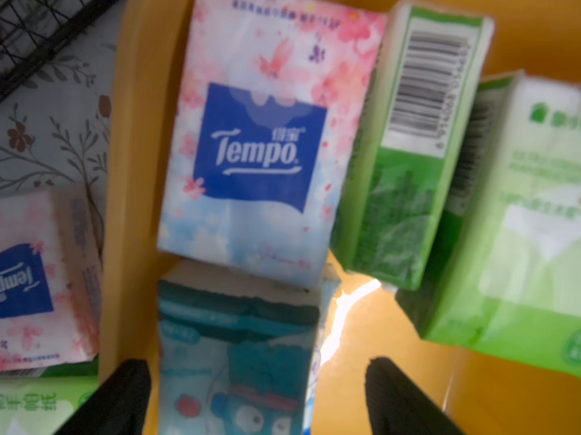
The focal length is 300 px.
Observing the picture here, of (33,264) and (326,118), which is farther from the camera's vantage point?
(33,264)

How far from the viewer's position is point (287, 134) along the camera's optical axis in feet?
0.26

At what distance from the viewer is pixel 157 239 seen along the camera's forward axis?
0.09m

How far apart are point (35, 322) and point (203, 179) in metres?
0.11

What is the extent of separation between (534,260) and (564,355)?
3.0 cm

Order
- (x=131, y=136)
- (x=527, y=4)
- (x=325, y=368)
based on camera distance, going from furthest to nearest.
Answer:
(x=325, y=368) → (x=527, y=4) → (x=131, y=136)

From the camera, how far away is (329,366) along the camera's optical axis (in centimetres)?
15.4

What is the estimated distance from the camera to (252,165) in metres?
0.08

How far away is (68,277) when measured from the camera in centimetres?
11.7

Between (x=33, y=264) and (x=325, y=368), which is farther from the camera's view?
(x=325, y=368)

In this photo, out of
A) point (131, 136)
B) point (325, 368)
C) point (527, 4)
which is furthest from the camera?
point (325, 368)

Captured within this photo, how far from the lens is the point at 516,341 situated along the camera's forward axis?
93 mm

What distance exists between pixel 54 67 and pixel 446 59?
0.534ft

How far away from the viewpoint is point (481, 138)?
0.277 ft

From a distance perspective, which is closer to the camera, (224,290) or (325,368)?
(224,290)

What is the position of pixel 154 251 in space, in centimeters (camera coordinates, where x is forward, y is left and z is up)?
(8.8, 4.2, -1.0)

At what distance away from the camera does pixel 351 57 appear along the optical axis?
7.8 centimetres

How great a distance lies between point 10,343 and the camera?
0.387 feet

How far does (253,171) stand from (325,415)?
13.3cm

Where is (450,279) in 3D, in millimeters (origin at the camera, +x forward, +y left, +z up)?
(87, -42, -15)

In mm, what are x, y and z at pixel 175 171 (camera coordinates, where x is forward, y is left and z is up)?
(79, 32, 12)

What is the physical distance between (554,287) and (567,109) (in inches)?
1.64

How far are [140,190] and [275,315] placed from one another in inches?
2.03
